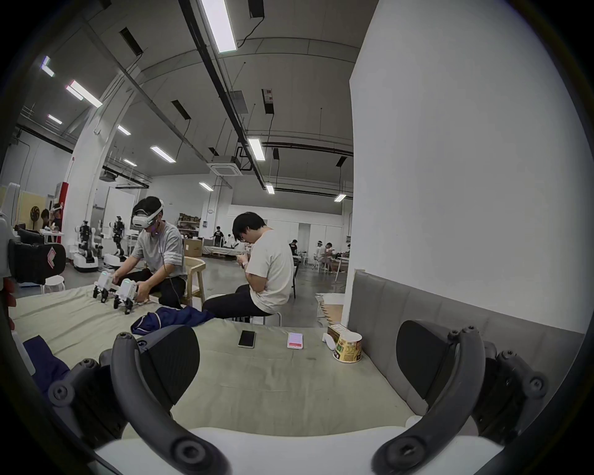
Question: If I'm looking through this camera, how far away is pixel (299,211) (meters)?
Answer: It's 8.88 m away.

Question: Quick one: depth of pixel (281,228) (meters)?
Answer: Close to 8.77 m.

Question: which of pixel (342,317) and pixel (333,138) does the camera see from farther away
Answer: That's pixel (333,138).

Question: what's the real distance pixel (204,125) to pixel (299,211)
(Unit: meters)
Answer: They're about 5.98 m apart.

Question: How much distance separates the camera from pixel (363,126) (meters)?
Answer: It's 1.26 m away.

